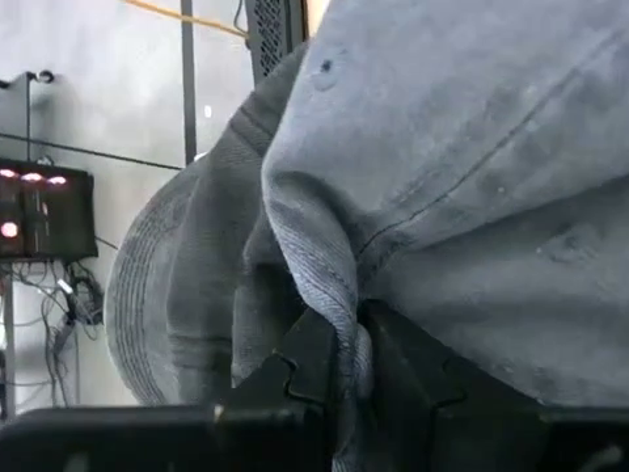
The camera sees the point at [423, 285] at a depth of 0.10 m.
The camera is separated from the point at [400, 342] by 0.08 m.
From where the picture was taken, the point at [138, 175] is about 2.06 m away.
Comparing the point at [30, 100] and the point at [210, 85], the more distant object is the point at [30, 100].
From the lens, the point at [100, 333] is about 2.22 m away.
